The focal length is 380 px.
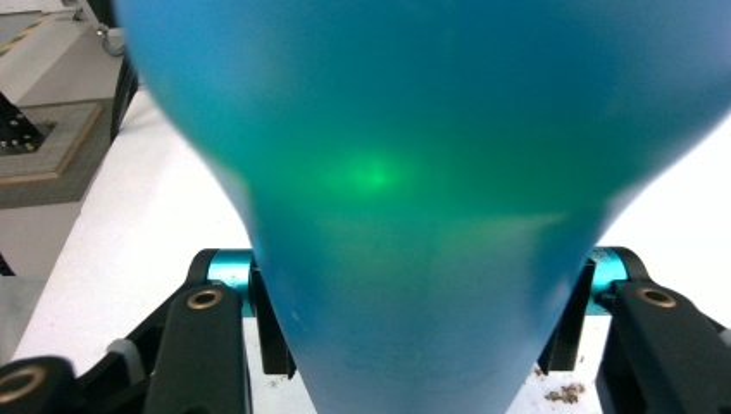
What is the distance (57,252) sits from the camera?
3.436 ft

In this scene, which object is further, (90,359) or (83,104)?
(83,104)

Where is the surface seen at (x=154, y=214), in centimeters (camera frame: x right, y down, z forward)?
(-12.9, 0.5, 22.8)

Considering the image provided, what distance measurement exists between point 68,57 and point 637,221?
240.1 centimetres

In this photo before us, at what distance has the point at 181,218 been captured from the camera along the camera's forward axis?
0.736 feet

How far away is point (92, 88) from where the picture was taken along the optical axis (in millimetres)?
1609

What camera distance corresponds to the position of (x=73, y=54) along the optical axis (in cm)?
184.3

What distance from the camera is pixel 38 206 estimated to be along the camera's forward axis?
3.861 feet

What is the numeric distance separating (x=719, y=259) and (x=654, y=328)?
18.6 cm

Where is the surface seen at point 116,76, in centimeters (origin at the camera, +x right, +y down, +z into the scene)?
(-111.4, -58.0, 166.6)

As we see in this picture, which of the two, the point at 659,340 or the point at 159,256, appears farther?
the point at 159,256

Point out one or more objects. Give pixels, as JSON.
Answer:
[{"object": "bottle", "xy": [414, 190]}]

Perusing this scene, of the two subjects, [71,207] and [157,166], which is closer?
[157,166]

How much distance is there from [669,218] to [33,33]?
2.826 metres

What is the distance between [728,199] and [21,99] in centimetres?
220.6

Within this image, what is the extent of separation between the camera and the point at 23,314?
0.303 meters

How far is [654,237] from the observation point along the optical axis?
0.198 metres

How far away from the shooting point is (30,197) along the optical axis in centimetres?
120.3
